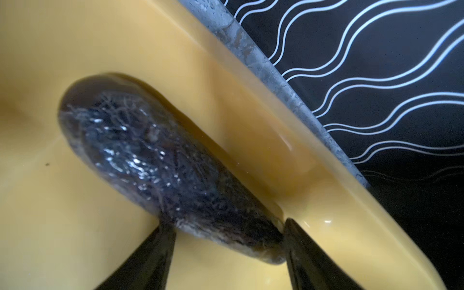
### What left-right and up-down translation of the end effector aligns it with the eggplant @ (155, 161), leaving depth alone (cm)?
2.9 to the left / 5.1 up

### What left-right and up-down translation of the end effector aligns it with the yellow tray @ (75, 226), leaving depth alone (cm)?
7.6 to the left / 1.5 up

